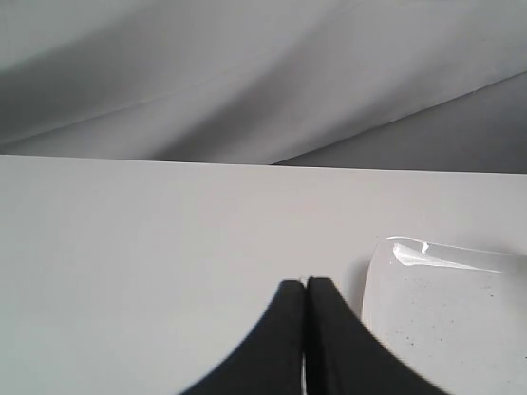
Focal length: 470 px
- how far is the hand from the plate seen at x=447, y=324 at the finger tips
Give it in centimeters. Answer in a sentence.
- The plate seen at x=447, y=324 is located 28.3 centimeters from the end effector's fingertips.
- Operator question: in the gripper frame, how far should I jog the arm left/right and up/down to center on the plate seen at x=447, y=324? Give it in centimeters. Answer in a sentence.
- To center the plate seen at x=447, y=324 on the tool axis, the gripper moves 11.4 centimeters to the right and 14.5 centimeters down.
